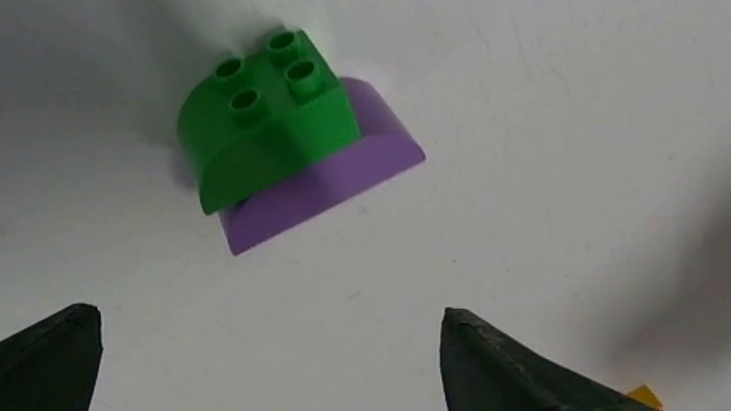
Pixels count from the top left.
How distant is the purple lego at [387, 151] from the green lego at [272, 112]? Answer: They're about 37 millimetres apart.
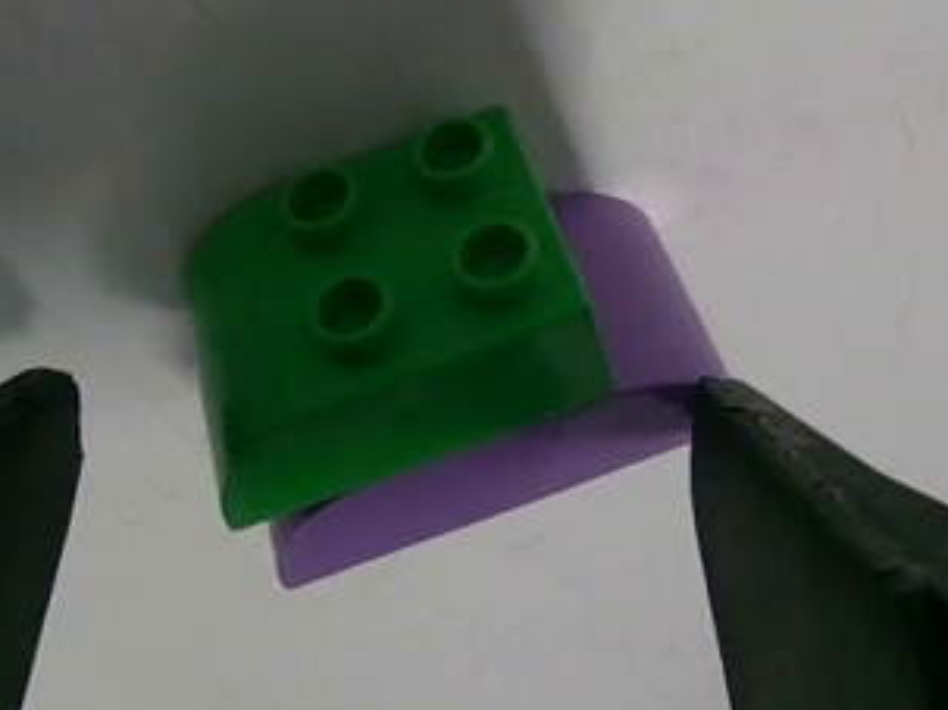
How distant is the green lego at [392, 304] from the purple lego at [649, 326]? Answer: They're about 38 millimetres apart.
